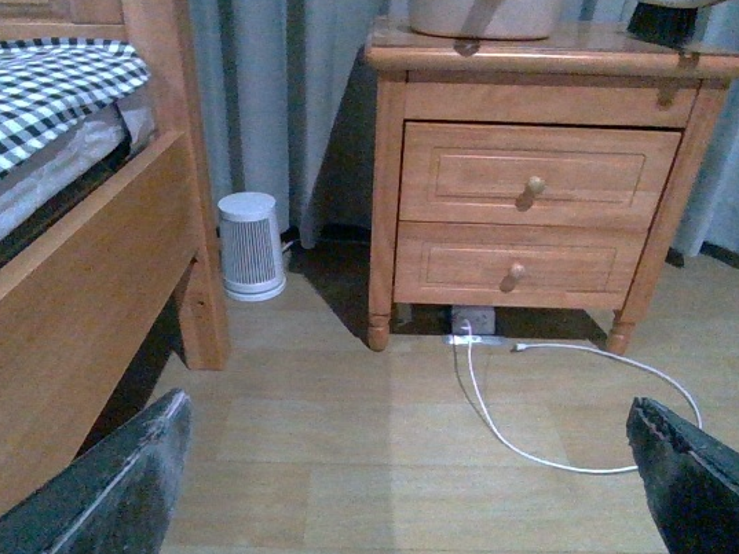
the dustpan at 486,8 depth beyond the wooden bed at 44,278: 13.6 inches.
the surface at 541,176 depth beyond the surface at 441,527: 5.7 inches.
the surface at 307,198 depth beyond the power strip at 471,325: 6.0 inches.
